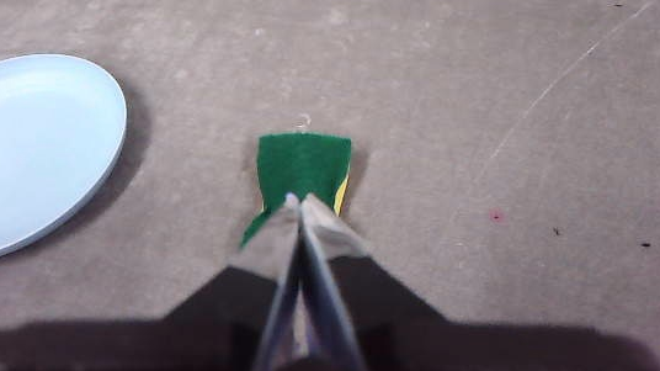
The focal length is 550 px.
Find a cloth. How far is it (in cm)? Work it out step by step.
Position in the image: (303, 168)
Endpoints: (259, 186), (344, 200)
Span in the image = sqrt((344 - 259)**2 + (200 - 186)**2) = 86 px
True span ~ 6.0 cm
Depth = focal length * true span / span in the image = 550 * 6.0 / 86 = 38.4 cm
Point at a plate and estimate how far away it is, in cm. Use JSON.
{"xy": [3, 152], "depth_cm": 44.9}
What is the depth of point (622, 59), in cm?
46.1
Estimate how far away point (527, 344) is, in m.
0.056
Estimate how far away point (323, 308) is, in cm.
9.8
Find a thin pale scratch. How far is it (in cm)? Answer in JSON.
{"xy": [584, 56], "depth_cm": 46.9}
